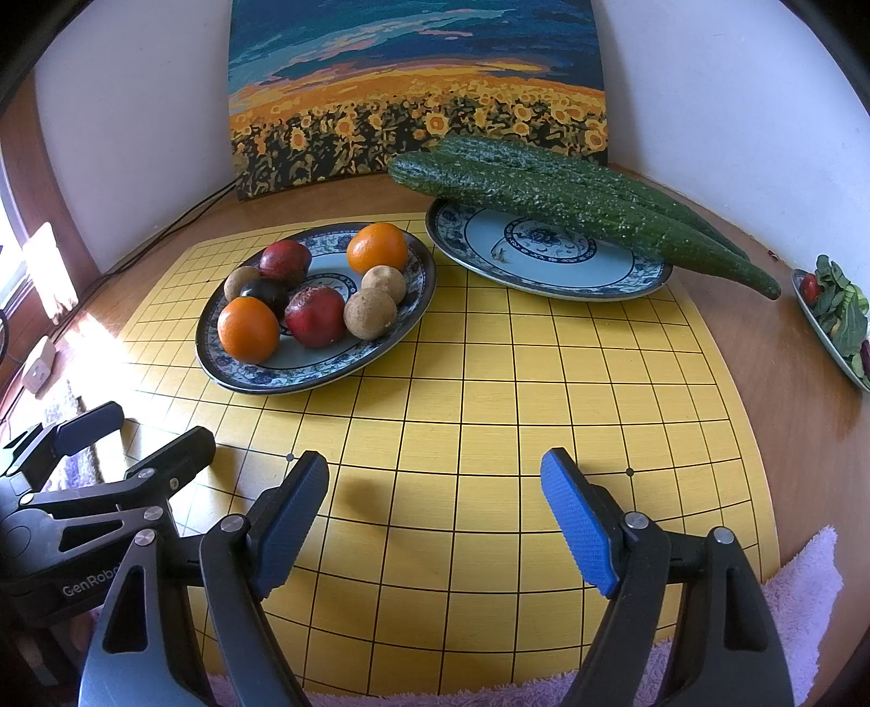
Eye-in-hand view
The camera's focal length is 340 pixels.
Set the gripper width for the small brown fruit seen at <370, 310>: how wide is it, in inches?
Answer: 1.0
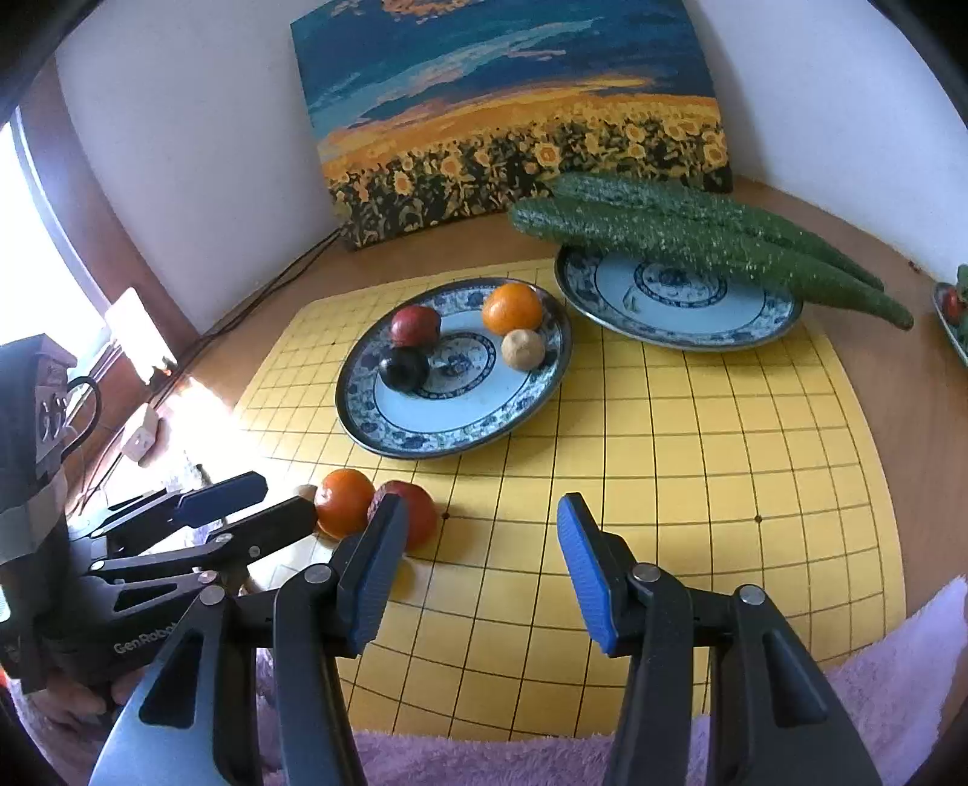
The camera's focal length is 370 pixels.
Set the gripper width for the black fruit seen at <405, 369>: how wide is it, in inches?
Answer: 1.2
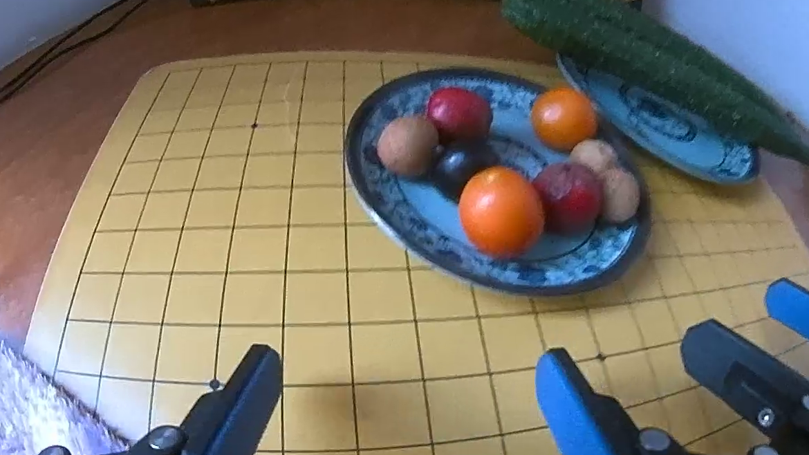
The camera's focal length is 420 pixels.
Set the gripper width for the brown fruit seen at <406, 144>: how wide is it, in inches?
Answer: 0.9
